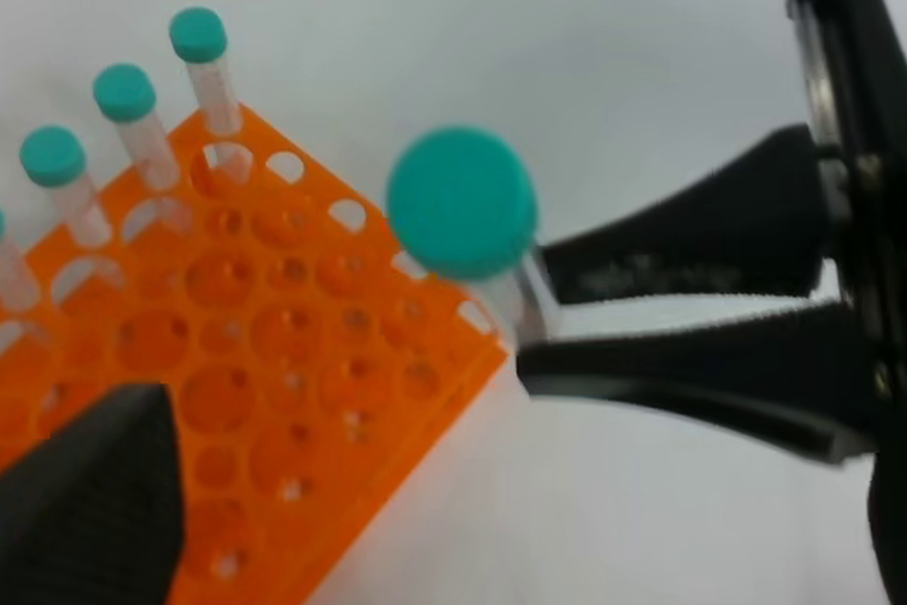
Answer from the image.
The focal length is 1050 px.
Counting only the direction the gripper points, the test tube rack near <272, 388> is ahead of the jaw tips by 8 inches.
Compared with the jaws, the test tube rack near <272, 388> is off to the left.
